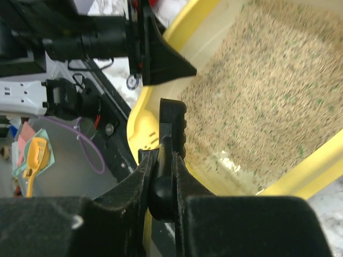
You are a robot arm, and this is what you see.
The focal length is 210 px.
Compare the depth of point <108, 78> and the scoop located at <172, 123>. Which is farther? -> point <108, 78>
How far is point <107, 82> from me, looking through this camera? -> roughly 568 mm
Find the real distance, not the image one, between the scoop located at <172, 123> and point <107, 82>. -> roughly 422 mm
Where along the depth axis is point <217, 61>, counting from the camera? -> roughly 381 mm
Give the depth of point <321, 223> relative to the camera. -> roughly 296 mm
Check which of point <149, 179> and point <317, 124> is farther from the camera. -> point <317, 124>
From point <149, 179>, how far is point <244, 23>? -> roughly 334 mm
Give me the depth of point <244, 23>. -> roughly 340 mm
